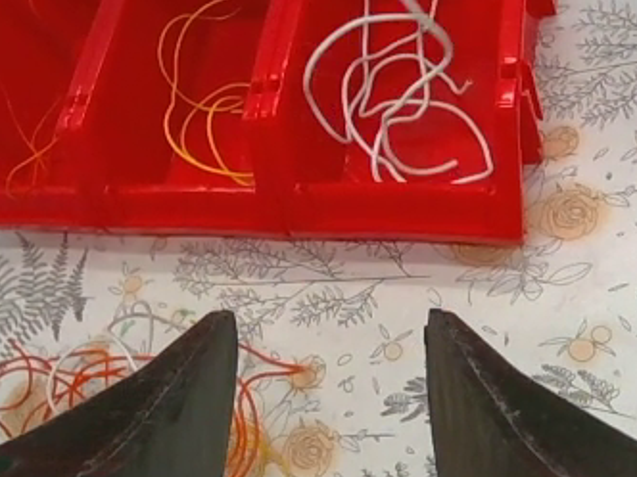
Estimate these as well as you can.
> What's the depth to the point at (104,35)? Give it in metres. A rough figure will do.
I'd estimate 0.43 m.
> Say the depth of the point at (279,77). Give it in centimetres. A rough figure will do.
Approximately 36 cm.
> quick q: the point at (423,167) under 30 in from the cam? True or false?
True
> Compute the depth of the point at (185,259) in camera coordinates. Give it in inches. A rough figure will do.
It's roughly 18 in from the lens.
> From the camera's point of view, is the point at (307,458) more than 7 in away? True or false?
True
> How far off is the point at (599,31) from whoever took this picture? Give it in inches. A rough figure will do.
The depth is 15 in.
